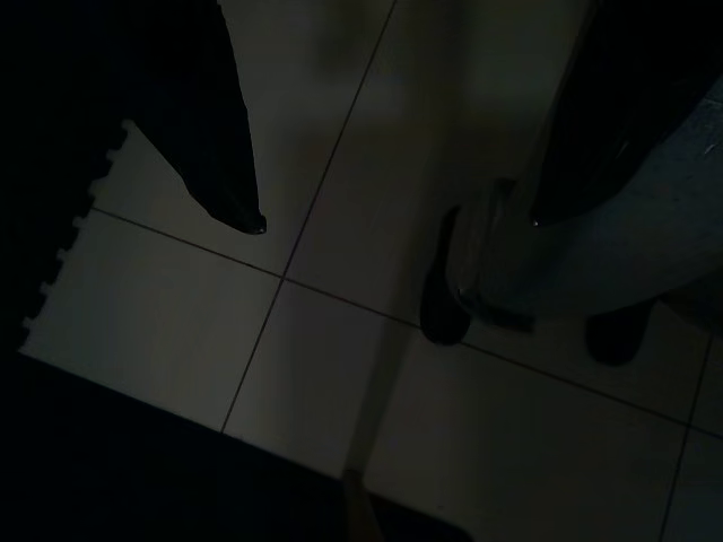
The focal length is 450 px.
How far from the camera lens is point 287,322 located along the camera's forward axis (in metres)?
0.651

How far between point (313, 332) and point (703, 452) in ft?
1.773

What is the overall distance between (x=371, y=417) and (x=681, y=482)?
41.3cm

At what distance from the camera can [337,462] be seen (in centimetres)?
61.8

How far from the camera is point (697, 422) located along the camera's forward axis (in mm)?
587

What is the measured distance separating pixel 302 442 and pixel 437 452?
0.614 ft

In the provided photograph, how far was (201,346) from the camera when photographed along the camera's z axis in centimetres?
65.7

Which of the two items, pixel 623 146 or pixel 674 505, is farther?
pixel 674 505

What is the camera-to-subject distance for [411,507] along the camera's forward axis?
1.980 ft

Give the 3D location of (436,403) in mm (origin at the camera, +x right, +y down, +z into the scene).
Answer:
(103, 172, 616)

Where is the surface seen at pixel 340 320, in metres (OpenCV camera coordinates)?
(-0.029, 0.060, 0.644)

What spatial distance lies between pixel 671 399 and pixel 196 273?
2.250 feet

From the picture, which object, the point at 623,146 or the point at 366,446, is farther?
the point at 366,446

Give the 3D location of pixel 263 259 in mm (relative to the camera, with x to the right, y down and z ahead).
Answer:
(-144, -28, 666)

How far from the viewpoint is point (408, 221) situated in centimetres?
65.3

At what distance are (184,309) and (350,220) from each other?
0.917 ft

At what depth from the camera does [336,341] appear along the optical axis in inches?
25.21

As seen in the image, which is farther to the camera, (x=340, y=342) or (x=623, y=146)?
(x=340, y=342)

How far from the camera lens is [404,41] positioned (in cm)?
68.8

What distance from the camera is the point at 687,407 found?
590mm

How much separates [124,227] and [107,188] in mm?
74
